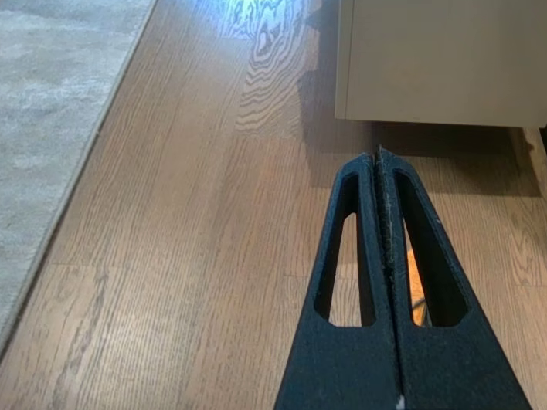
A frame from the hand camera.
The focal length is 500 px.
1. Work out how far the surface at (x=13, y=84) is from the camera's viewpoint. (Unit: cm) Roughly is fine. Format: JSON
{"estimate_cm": 112}
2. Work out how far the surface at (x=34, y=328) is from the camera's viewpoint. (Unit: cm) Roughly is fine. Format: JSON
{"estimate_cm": 80}
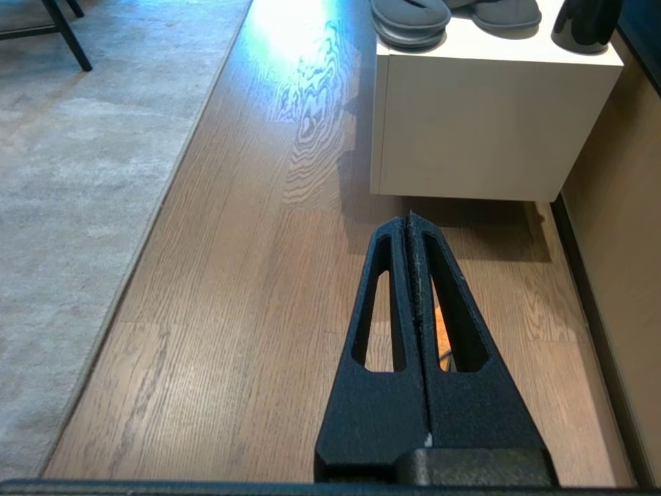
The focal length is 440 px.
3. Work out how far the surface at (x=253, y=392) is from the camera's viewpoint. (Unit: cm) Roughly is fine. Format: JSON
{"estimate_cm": 76}
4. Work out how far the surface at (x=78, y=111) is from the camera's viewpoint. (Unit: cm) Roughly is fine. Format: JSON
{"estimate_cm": 126}
